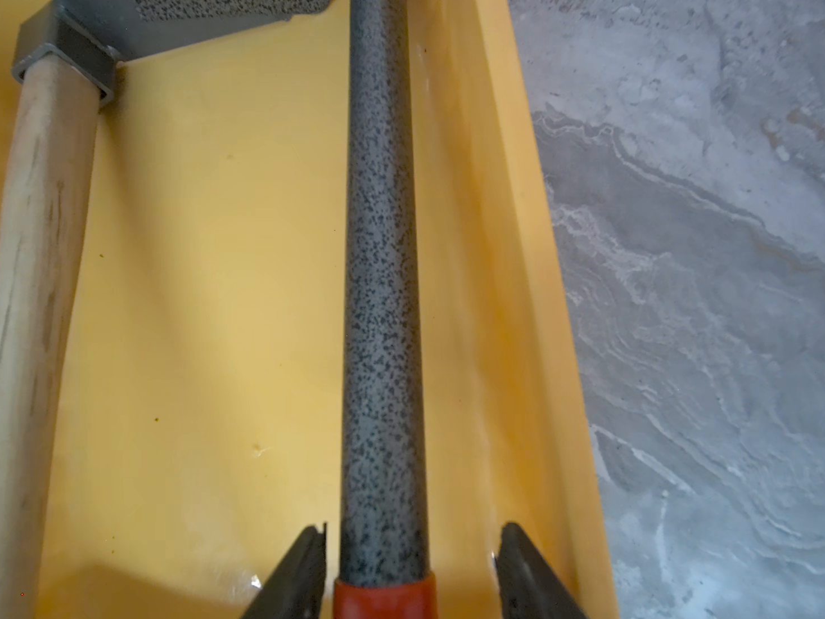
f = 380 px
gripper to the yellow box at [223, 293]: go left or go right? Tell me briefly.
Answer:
Left.
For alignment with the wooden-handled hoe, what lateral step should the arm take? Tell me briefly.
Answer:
Just about 143 millimeters to the left.
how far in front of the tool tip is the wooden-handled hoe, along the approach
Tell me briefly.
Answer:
Roughly 65 millimeters ahead of the tips.
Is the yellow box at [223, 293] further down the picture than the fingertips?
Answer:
No.
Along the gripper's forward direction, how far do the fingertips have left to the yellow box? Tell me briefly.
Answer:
About 96 millimeters.
